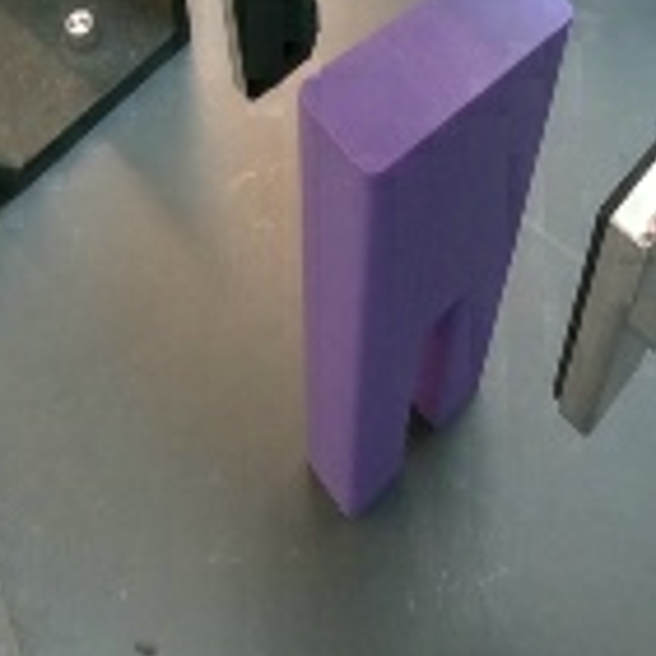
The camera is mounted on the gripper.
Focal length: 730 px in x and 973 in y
What depth does the camera see the surface at (467,39) at? Use centimetres. A rough figure will do. Answer in JSON. -> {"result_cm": 13}
Check if the surface at (500,365) is closer to camera than the surface at (202,127). Answer in JSON. -> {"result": true}
How far is the surface at (113,635) from me, looking through this camera? Use centimetres. A rough figure will do. Answer in JSON. -> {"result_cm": 18}
Depth to the surface at (39,44), please. Use centimetres. A rough figure will do. Answer in JSON. -> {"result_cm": 27}
camera to the surface at (58,579) distance pls
Use centimetres. A rough figure will do. Answer in JSON. -> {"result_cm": 19}
Please tell me the depth of the surface at (625,495) as seen from the camera. Use centimetres. A rough figure will do. Answer in JSON. -> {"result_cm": 20}
Between the surface at (39,44) and the surface at (467,39), what's the distance? Use centimetres. A rough figure will do. Answer in JSON. -> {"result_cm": 19}
